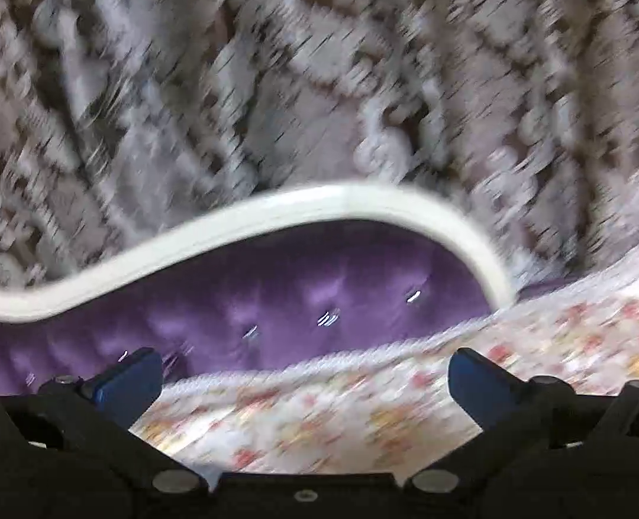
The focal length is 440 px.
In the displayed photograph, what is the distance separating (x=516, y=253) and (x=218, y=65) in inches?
17.04

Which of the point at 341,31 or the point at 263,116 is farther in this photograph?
the point at 263,116

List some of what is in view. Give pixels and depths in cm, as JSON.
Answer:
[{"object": "curtain", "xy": [303, 39], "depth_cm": 44.2}]

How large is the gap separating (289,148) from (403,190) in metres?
0.141

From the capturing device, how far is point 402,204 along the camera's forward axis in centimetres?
49.6

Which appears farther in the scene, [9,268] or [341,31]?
[9,268]

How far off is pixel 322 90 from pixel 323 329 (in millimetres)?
271

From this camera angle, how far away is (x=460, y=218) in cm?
50.6

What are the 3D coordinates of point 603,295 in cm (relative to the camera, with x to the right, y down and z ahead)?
(29.6, 3.8, 39.1)

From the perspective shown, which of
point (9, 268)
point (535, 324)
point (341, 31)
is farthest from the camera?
point (9, 268)

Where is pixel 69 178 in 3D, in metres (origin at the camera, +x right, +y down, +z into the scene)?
(-0.322, -0.104, 0.499)

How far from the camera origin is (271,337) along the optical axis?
50.1 cm

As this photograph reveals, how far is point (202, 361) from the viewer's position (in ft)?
1.658

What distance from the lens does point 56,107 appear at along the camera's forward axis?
461mm

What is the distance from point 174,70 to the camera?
0.462 m

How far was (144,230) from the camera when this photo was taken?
20.47 inches

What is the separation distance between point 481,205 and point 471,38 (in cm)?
19.9

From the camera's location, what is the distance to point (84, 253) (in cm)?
53.3
